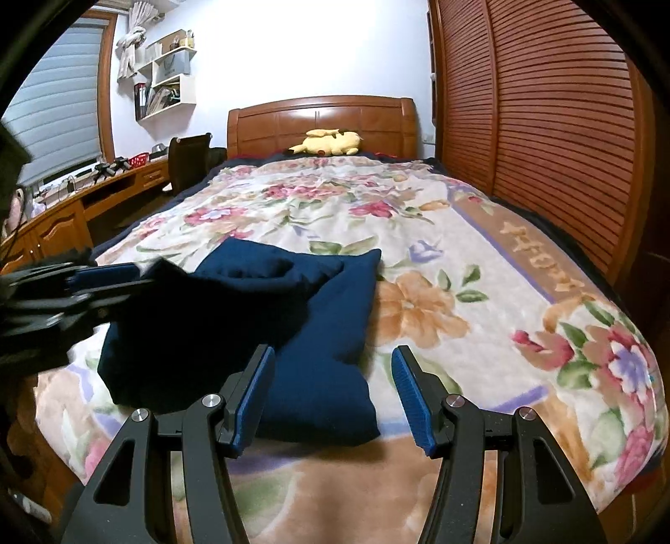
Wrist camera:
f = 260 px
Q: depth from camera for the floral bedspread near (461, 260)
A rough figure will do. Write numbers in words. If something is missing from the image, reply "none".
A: four hundred one millimetres
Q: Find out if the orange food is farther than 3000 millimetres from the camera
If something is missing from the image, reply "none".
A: none
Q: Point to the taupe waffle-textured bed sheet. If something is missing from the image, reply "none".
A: none
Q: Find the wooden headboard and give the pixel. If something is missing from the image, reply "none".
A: (323, 121)
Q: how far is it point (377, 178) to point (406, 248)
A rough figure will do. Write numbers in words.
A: seven hundred two millimetres
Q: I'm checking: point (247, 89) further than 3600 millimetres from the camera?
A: no
